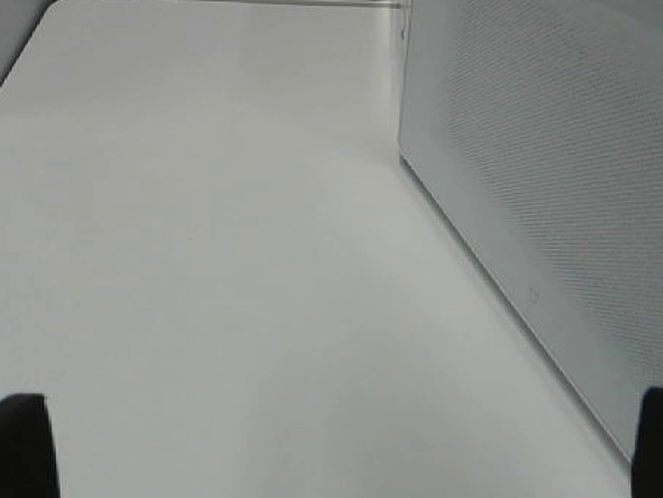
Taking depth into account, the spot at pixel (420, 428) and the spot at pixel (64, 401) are 202 mm apart.
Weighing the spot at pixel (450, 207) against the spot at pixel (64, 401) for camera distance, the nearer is the spot at pixel (64, 401).
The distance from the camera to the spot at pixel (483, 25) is 392 mm.
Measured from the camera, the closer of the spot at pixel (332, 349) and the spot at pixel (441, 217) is the spot at pixel (332, 349).
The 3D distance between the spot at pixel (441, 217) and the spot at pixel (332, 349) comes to 137 mm.
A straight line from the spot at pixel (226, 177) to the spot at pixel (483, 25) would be 232 mm long.
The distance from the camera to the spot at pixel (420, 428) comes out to 404 mm.
